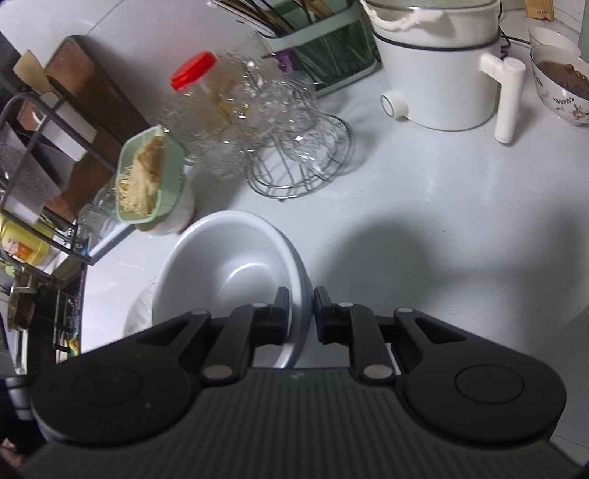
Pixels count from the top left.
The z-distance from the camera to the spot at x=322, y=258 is 0.306 metres.
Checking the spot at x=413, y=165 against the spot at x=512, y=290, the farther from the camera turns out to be the spot at x=413, y=165.
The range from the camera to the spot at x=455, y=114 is 0.285 metres.
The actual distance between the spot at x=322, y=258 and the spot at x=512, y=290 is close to 0.213 metres.
